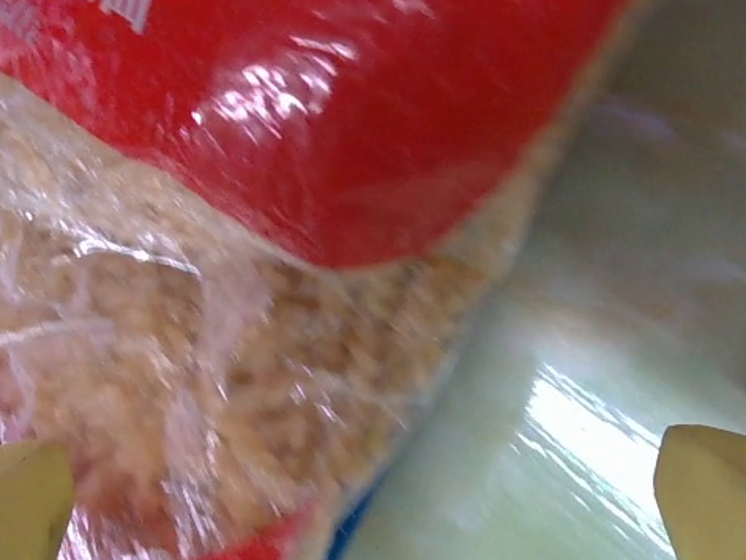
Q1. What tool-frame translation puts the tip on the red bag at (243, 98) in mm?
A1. left by 17, up by 51, forward by 18

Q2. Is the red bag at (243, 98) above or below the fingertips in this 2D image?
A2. above

